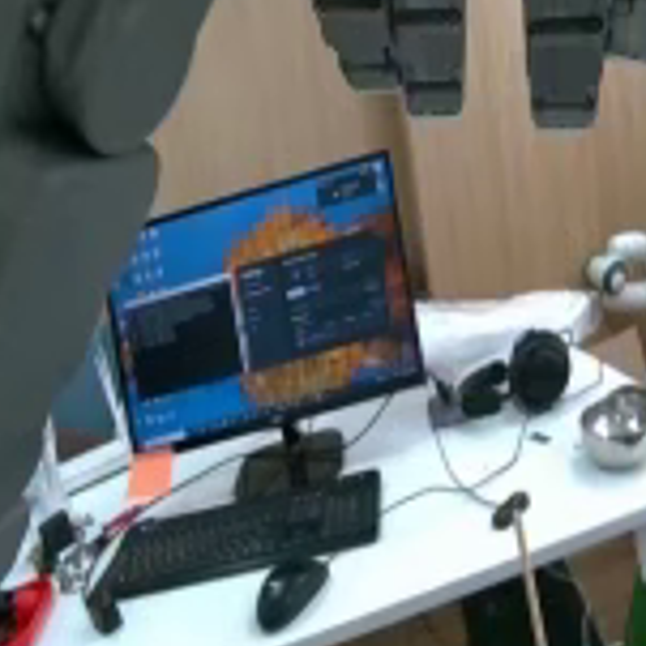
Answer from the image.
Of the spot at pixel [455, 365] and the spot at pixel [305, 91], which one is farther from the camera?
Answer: The spot at pixel [305, 91] is the more distant one.
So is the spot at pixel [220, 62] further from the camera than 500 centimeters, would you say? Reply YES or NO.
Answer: NO
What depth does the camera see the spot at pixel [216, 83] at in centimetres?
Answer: The depth is 264 centimeters.
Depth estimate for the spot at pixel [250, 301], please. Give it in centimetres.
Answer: The camera is 107 centimeters from the spot at pixel [250, 301].
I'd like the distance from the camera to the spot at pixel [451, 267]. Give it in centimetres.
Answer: The depth is 256 centimeters.
